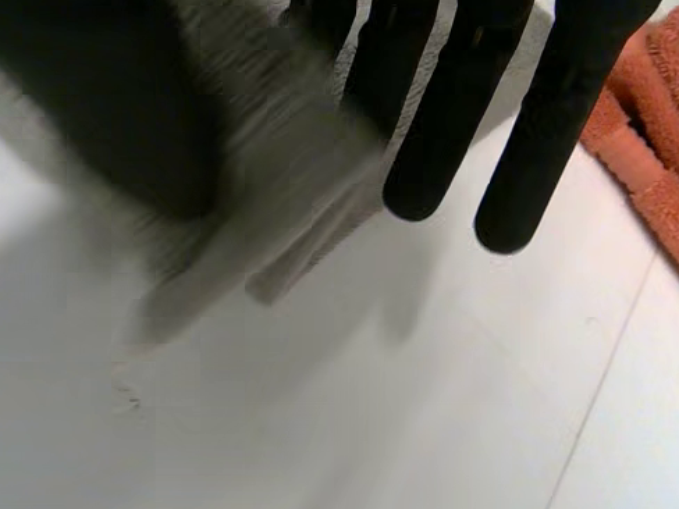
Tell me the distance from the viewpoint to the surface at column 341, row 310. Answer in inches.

~6.8 in

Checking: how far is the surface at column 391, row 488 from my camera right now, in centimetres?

~16.1 cm

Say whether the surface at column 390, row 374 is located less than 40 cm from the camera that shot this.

yep

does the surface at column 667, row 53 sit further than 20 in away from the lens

nope

